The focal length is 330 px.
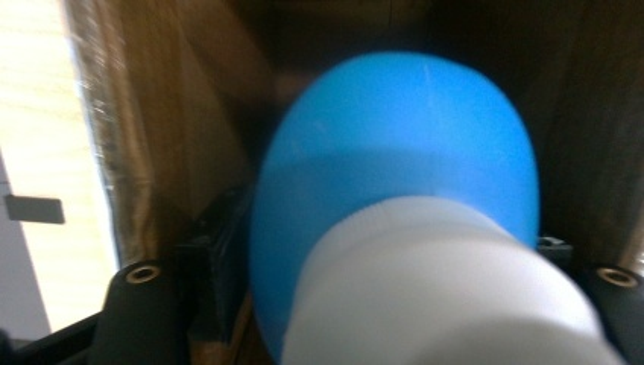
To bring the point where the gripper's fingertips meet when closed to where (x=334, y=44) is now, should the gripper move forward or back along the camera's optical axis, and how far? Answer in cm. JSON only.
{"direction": "forward", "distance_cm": 9.1}

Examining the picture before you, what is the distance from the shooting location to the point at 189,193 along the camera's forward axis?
3.10 inches

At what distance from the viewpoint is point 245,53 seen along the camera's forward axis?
0.441 ft

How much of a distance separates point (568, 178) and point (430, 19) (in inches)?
6.12

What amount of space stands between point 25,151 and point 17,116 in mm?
26

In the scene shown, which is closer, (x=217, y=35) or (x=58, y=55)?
(x=217, y=35)

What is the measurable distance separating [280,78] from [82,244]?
21.6 centimetres

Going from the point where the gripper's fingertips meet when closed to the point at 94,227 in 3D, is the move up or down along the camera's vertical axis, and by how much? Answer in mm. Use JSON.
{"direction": "down", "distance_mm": 28}

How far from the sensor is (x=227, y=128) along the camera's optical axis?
107mm

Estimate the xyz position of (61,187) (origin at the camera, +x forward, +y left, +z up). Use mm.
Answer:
(256, 204, -4)

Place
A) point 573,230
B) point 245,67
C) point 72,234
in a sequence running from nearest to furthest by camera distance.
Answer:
point 573,230, point 245,67, point 72,234

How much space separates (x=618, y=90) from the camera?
62 millimetres

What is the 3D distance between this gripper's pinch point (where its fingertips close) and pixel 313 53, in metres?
0.129

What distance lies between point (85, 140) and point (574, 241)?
0.289 metres

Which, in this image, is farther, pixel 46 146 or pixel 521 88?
pixel 46 146

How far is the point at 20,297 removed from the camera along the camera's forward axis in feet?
0.965

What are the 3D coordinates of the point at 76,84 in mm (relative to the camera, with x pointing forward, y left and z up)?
(229, 172, 69)

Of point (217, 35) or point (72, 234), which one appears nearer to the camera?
point (217, 35)

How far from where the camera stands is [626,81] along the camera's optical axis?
6.1 cm

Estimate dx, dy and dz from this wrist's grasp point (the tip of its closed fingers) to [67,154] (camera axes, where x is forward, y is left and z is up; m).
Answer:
(0.133, 0.202, 0.029)

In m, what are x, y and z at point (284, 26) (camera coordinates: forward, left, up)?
(0.202, 0.023, 0.096)

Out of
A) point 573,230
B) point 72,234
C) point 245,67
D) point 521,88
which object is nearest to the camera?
point 573,230

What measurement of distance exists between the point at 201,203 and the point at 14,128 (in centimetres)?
25.6

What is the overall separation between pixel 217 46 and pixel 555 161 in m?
0.096

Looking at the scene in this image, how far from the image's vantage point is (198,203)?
0.085 meters

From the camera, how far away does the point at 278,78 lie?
210 millimetres

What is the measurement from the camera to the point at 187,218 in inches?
3.11
